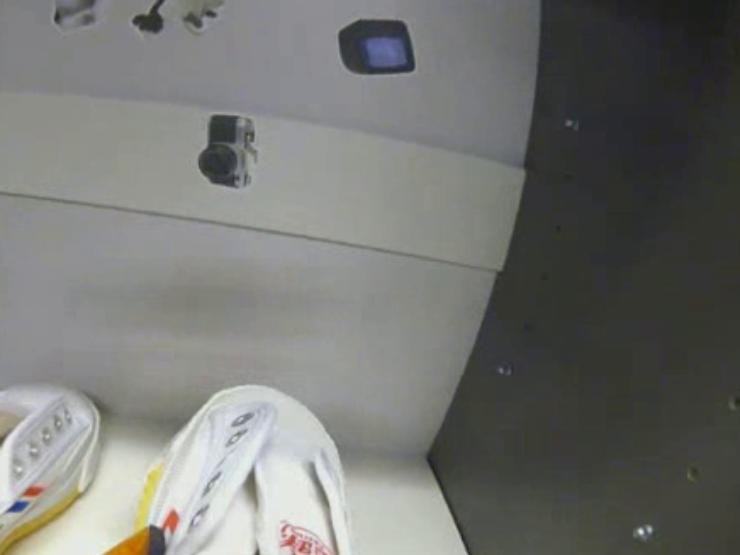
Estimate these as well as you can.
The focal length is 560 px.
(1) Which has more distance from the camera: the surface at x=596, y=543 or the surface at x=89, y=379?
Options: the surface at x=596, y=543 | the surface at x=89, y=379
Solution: the surface at x=89, y=379
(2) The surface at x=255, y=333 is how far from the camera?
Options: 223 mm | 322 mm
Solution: 322 mm
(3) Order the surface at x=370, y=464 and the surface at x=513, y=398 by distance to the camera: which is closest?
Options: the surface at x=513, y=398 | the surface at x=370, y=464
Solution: the surface at x=513, y=398
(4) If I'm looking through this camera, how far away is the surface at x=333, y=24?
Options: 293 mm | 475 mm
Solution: 293 mm
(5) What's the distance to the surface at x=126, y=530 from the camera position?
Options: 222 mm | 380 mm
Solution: 222 mm
